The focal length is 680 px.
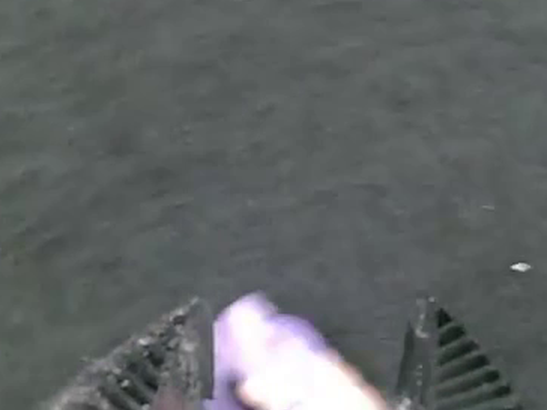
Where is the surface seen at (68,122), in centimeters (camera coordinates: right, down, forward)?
(-4.3, -1.7, 14.3)

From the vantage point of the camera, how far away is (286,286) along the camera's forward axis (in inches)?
6.11

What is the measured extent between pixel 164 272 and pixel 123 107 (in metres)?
0.037

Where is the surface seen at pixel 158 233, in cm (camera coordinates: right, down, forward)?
(-2.5, 0.6, 14.9)

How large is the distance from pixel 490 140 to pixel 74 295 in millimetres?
100

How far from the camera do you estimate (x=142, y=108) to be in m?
0.145

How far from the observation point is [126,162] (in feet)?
0.479

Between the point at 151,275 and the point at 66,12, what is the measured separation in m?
0.058

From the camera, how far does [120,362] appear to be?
110 millimetres

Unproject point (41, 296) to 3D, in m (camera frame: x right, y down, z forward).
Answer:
(-0.051, 0.020, 0.146)

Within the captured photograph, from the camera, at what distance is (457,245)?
0.528 ft

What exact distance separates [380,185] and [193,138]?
0.044 m

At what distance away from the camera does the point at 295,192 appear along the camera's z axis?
153mm

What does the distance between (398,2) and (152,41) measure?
0.054 meters

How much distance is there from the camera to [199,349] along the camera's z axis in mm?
123

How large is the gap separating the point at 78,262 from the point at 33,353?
23 millimetres

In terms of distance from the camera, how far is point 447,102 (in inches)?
6.14

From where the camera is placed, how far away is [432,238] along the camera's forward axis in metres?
0.160
